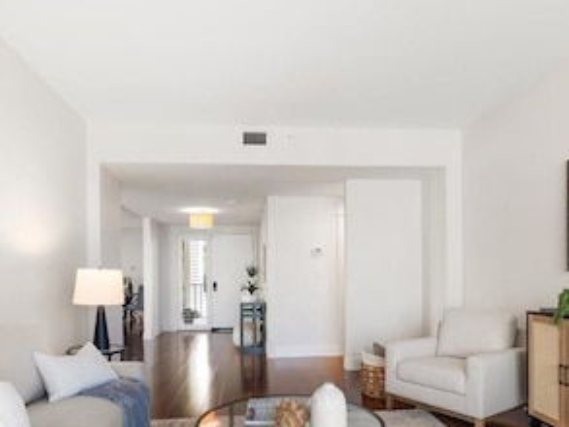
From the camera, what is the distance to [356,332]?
17.0 feet

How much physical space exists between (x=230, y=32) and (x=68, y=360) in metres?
2.19

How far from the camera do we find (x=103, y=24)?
2715 mm

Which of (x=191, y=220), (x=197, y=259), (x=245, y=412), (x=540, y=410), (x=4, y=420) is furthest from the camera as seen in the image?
(x=197, y=259)

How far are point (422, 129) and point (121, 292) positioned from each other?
3.35 metres

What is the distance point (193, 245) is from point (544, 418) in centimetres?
784

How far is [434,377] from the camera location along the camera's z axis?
10.5ft

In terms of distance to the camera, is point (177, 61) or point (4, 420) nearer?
point (4, 420)

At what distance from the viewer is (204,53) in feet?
9.98

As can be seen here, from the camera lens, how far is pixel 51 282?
3.41 m

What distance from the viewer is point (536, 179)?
3544 millimetres

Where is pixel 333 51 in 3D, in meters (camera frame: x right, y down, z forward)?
(0.32, -1.03, 3.06)

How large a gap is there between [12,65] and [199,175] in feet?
7.17

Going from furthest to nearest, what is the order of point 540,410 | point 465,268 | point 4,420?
point 465,268 > point 540,410 > point 4,420

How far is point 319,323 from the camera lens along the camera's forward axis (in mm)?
6218

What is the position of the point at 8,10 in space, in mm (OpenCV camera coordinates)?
(-1543, -1097, 2590)

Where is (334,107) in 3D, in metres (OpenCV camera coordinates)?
(0.44, -0.89, 4.02)

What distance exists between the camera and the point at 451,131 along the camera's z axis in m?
4.71

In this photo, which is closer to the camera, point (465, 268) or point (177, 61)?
point (177, 61)

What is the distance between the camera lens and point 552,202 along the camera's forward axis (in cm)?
337

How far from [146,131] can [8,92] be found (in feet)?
4.83

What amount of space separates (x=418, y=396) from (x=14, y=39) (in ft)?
12.4
